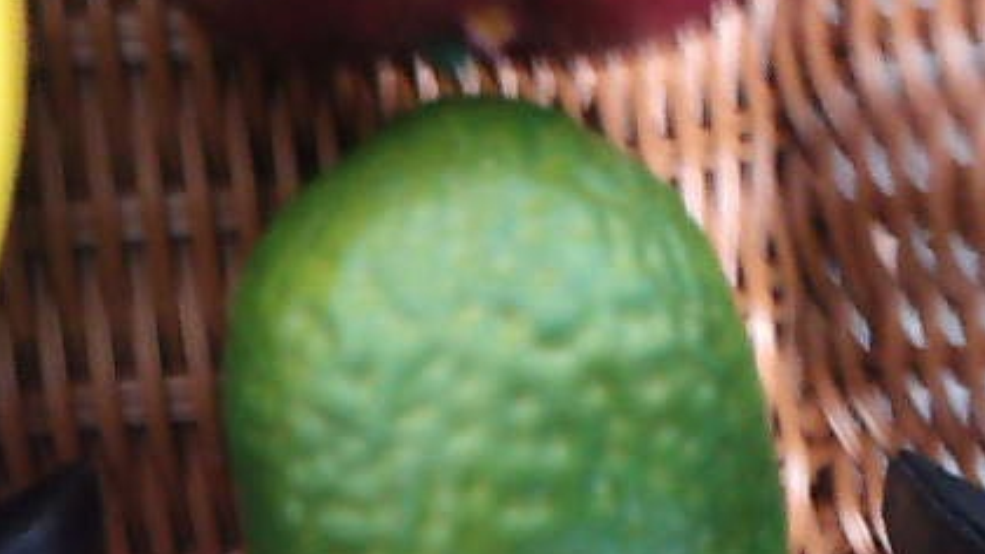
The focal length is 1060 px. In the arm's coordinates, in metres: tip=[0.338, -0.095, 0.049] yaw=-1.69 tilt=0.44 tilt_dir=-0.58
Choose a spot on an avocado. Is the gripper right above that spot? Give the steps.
Avocado: at (517, 465)
Going straight down, the gripper lands at: (504, 487)
Offset right in the image: about -0.007 m
Offset up in the image: about 0.009 m
Image right, in the arm's axes = (cos(yaw), sin(yaw)) = (cos(-1.69), sin(-1.69)) = (-0.119, -0.993)
Image up, in the arm's axes = (-sin(yaw), cos(yaw)) = (0.993, -0.119)
Move = offset right * image right + offset up * image up = -0.007 * (-0.119, -0.993) + 0.009 * (0.993, -0.119) = (0.010, 0.006) m
Target = tip + move = (0.338, -0.095) + (0.010, 0.006) = (0.348, -0.089) m
Length of the move = sqrt(0.010^2 + 0.006^2) = 0.012 m
Lined up (within 0.02 m)? 0.012 < 0.02, so yes
